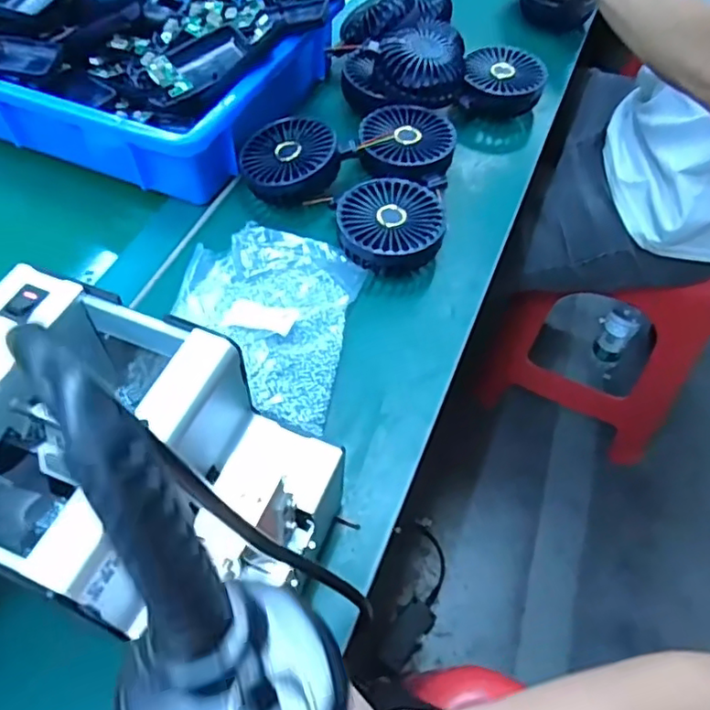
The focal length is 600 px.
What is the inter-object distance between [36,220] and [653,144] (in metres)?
0.768

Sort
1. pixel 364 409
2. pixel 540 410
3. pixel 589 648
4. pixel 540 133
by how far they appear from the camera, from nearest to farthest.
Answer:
1. pixel 364 409
2. pixel 540 133
3. pixel 589 648
4. pixel 540 410

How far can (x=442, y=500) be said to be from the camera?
1.167 m

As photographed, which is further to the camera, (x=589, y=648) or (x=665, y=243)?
(x=589, y=648)

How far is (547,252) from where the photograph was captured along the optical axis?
0.808 m

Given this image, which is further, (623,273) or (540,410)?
(540,410)

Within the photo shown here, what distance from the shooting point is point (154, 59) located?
51.0 cm

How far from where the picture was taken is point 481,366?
1173 mm

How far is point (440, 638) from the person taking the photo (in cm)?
103.9

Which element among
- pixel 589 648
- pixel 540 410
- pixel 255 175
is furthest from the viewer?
pixel 540 410

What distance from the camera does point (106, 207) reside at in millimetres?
746

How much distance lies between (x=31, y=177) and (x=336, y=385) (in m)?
0.508

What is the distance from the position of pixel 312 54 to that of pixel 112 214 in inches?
12.62

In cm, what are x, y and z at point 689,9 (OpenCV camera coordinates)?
(30.0, -31.0, 54.1)

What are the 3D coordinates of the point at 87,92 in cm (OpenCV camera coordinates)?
(-24.6, -24.1, 55.3)

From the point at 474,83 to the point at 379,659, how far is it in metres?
0.866

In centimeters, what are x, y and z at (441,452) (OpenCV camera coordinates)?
(17.0, 19.1, 118.2)

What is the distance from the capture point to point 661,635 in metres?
1.034

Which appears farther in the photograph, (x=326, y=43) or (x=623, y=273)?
(x=623, y=273)

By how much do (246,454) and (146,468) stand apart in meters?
0.231

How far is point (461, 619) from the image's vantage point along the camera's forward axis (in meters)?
1.062

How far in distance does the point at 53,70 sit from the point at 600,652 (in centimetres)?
112.5

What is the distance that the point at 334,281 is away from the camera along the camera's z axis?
48.6 cm
